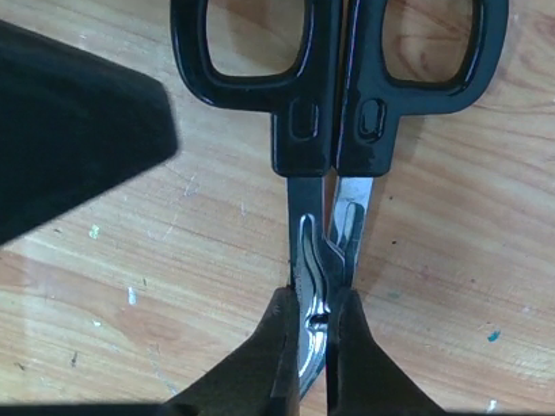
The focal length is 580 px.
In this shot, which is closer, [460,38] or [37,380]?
[460,38]

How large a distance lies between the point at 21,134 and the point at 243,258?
8.6 cm

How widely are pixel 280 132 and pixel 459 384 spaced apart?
3.53 inches

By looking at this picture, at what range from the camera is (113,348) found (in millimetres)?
174

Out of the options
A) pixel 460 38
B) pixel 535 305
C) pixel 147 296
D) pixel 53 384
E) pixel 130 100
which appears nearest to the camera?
pixel 130 100

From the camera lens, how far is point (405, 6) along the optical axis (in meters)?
0.115

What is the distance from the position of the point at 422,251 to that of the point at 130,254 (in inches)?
2.95

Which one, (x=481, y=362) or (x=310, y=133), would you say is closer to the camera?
(x=310, y=133)

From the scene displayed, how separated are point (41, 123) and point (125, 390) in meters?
0.130

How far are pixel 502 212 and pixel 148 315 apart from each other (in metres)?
0.098

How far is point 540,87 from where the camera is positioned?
116mm

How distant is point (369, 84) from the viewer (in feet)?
0.378

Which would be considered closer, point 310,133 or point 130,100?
point 130,100

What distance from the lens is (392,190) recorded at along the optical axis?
0.439ft

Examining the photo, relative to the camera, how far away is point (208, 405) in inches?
2.99

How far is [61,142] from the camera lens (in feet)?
0.241

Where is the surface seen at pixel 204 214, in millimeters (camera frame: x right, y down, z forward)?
(-17, 2, 146)

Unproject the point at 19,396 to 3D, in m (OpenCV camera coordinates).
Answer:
(-0.080, 0.059, 0.191)

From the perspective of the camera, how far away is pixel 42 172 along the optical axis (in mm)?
75

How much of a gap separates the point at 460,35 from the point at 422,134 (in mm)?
22

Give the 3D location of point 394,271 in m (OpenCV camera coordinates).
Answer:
(0.030, 0.016, 0.144)

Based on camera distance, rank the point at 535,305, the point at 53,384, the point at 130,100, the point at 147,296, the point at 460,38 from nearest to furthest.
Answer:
the point at 130,100
the point at 460,38
the point at 535,305
the point at 147,296
the point at 53,384

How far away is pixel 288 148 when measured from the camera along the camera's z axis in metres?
0.123
